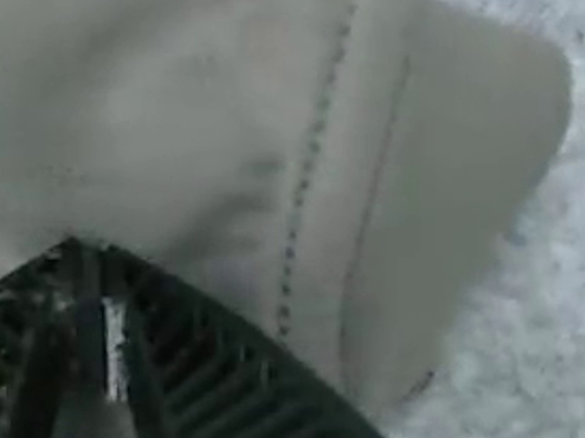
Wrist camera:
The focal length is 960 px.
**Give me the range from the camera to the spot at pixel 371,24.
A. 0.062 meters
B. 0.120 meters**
B. 0.120 meters

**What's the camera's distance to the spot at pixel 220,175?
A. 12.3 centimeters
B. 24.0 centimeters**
A. 12.3 centimeters

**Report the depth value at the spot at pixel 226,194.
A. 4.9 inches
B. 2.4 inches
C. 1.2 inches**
A. 4.9 inches

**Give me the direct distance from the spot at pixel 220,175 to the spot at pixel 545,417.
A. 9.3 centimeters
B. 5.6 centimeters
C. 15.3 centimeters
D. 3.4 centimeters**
B. 5.6 centimeters

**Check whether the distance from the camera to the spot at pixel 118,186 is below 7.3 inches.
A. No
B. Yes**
B. Yes

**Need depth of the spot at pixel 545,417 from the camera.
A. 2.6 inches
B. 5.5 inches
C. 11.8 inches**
B. 5.5 inches

